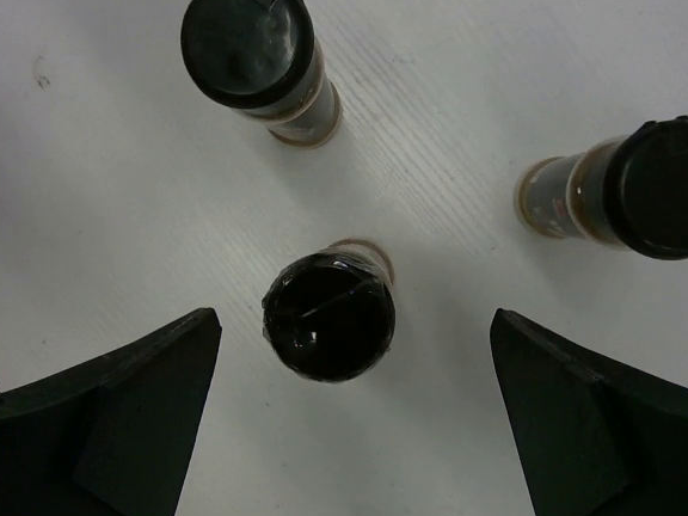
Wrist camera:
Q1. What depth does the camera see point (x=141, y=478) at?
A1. About 4.0 in.

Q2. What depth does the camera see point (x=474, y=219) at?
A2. About 9.3 in.

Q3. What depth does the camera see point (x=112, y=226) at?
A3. About 10.0 in.

